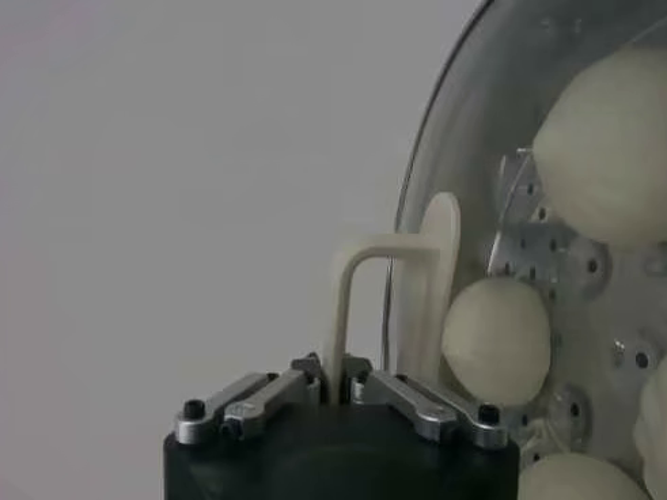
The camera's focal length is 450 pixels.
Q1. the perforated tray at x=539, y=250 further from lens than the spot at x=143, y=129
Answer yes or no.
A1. no

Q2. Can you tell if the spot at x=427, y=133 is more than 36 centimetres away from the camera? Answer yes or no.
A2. no

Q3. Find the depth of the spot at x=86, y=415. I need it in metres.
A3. around 0.469 metres

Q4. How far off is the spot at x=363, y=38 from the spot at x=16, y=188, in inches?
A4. around 14.7 inches

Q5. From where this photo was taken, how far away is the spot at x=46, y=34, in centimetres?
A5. around 40.6 centimetres

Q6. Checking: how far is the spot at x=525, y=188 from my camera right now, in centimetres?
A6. around 27.2 centimetres

